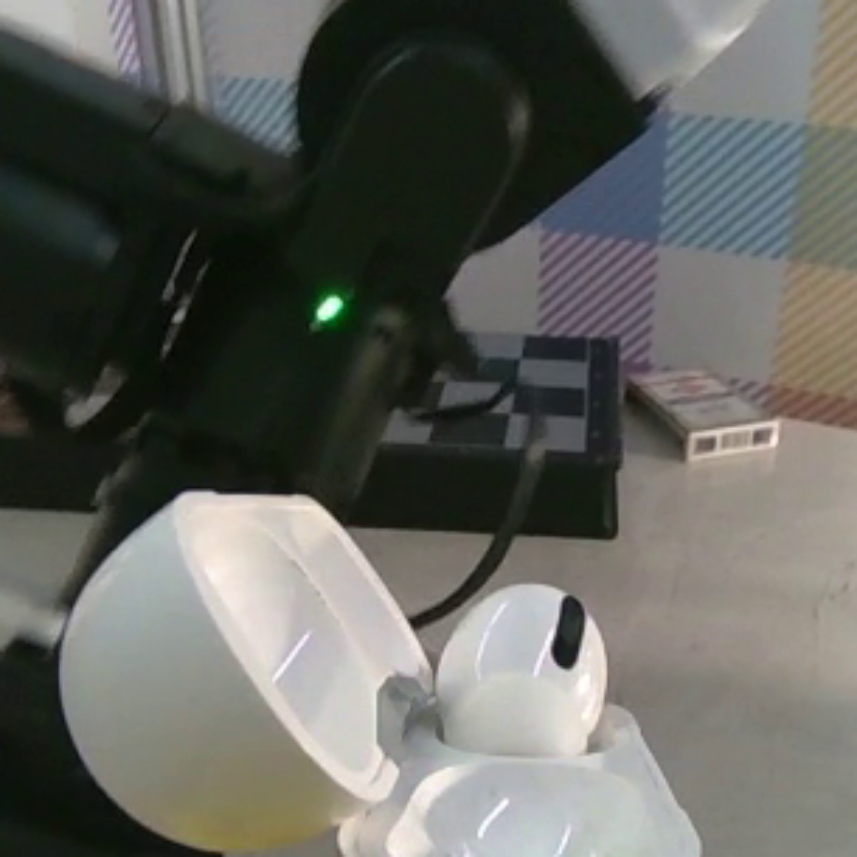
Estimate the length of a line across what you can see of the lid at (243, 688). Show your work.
Real size ≈ 1.9 cm
Endpoints: (139, 532), (334, 824)
Apparent size = √((334 − 139)² + (824 − 532)²) = 351 px
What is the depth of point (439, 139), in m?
0.212
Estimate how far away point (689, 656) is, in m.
0.480
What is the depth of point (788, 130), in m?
0.697
